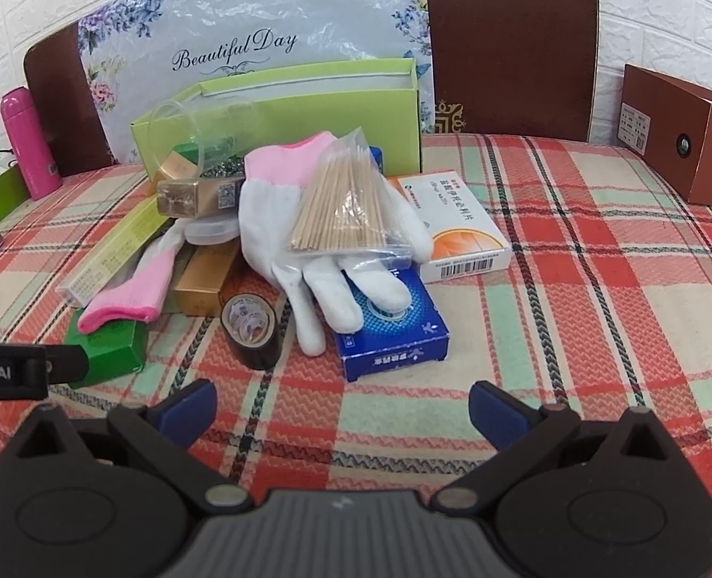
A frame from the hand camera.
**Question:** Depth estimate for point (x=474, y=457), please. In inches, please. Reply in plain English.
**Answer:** 6.3 inches.

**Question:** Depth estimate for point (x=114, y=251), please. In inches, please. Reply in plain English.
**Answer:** 9.8 inches.

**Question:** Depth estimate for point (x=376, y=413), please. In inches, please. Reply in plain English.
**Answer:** 7.2 inches.

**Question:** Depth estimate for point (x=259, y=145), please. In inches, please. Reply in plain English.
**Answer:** 12.9 inches.

